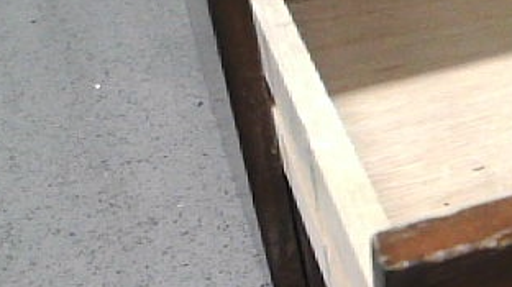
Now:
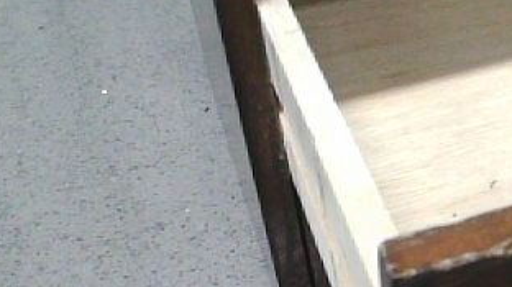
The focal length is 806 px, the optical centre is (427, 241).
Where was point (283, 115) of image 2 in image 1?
[275, 108]
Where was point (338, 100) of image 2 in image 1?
[331, 94]
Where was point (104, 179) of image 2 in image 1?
[96, 174]
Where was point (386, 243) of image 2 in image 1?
[379, 235]
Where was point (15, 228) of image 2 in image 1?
[7, 223]
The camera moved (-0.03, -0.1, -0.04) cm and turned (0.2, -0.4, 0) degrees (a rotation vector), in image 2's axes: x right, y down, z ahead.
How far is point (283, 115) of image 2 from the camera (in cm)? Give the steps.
Same point in image 1: (275, 108)
Lens distortion: small
Corrected for the turn = (275, 108) rotated by (-0.2, 0.4, 0) degrees = (281, 111)
Shift in y = 111 - 115 = -4 px, too small to triangulate
Depth ≈ 25.1 cm
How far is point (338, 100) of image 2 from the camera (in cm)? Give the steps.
Same point in image 1: (331, 94)
Lens distortion: small
Corrected for the turn = (331, 94) rotated by (-0.2, 0.4, 0) degrees = (337, 97)
Shift in y = 97 - 100 = -3 px, too small to triangulate
Depth ≈ 29.4 cm
